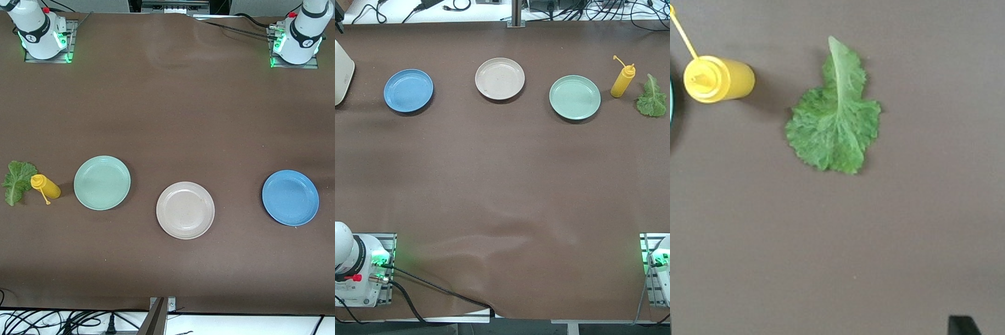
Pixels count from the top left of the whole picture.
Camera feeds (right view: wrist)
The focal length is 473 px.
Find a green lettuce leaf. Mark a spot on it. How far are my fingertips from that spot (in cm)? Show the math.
Where the fingertips would meet: at (813, 326), depth ≈ 16.4 cm
Green lettuce leaf: at (836, 116), depth ≈ 60.2 cm
Ahead = object depth − fingertip depth = 60.2 − 16.4 = 43.8 cm
Right of the fingertips ≈ 0.0 cm
Down from the fingertips ≈ -10.8 cm
Straight-line distance = √(ahead² + right² + down²) = √(43.8² + 0.0² + (-10.8)²) = 45.1 cm
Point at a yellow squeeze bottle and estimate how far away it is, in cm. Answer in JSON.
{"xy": [722, 79], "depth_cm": 46.9}
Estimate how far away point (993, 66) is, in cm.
61.0
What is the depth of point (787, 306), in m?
0.66
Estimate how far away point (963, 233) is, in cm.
64.0
